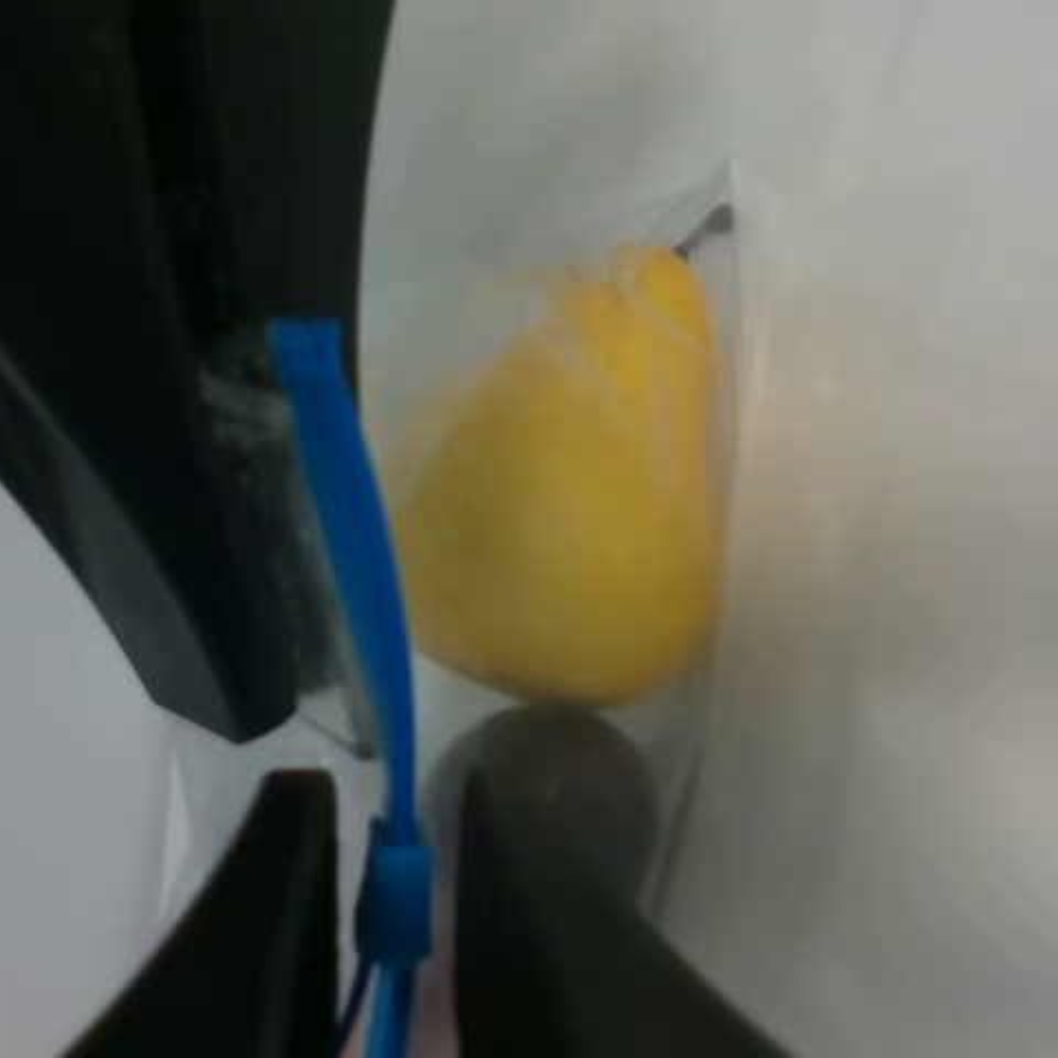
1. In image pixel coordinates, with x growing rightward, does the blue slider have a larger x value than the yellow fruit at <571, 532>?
No
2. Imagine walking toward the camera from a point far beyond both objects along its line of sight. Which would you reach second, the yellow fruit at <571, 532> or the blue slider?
The blue slider
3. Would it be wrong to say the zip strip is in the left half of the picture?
No
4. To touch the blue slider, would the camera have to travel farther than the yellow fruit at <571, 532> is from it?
No
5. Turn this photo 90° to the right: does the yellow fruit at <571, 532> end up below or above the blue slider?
Below
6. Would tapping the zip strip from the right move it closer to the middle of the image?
No
